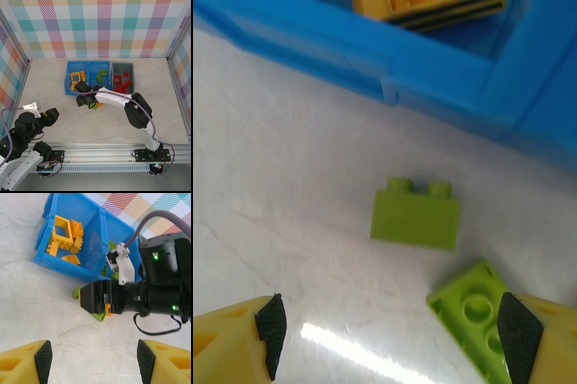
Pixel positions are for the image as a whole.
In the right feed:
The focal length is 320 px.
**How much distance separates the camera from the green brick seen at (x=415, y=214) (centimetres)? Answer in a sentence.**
From the lens, the green brick seen at (x=415, y=214) is about 11.6cm away.

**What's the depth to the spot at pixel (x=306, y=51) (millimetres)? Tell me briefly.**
The spot at pixel (x=306, y=51) sits 105mm from the camera.

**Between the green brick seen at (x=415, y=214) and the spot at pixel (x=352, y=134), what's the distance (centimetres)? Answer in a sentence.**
The Euclidean distance from the green brick seen at (x=415, y=214) to the spot at pixel (x=352, y=134) measures 5.6cm.

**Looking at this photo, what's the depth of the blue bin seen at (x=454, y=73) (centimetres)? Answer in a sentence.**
Relative to the camera, the blue bin seen at (x=454, y=73) sits at a depth of 8.7cm.

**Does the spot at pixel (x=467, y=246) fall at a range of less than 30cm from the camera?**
yes

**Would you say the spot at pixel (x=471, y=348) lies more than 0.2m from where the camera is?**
no

